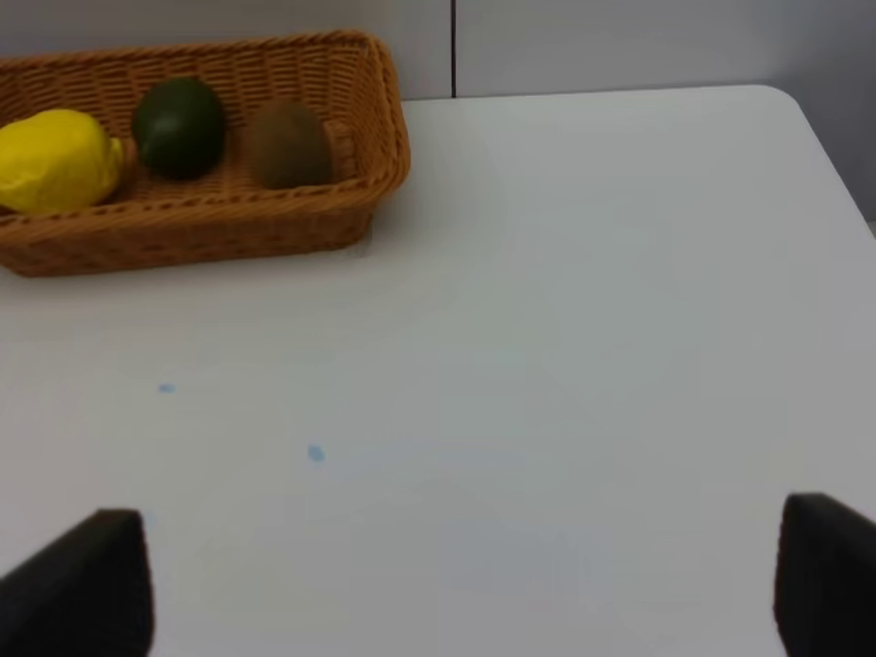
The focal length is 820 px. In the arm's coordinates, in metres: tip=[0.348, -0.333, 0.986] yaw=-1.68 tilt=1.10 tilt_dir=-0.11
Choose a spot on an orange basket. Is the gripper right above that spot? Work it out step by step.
Orange basket: pixel (207, 233)
Spot straight below the gripper: below the image
Gap right in the image ≈ -0.146 m
Gap up in the image ≈ 0.329 m
Image right, in the arm's axes = (cos(yaw), sin(yaw)) = (cos(-1.68), sin(-1.68)) = (-0.109, -0.994)
Image up, in the arm's axes = (-sin(yaw), cos(yaw)) = (0.994, -0.109)
Move = gap right × image right + gap up × image up = -0.146 × (-0.109, -0.994) + 0.329 × (0.994, -0.109) = (0.343, 0.109) m
Goal = tip + move = (0.348, -0.333) + (0.343, 0.109) = (0.691, -0.224) m
Distance to move = √(0.343² + 0.109²) = 0.360 m
Lined up (within 0.02 m)? 0.360 ≥ 0.02, so no
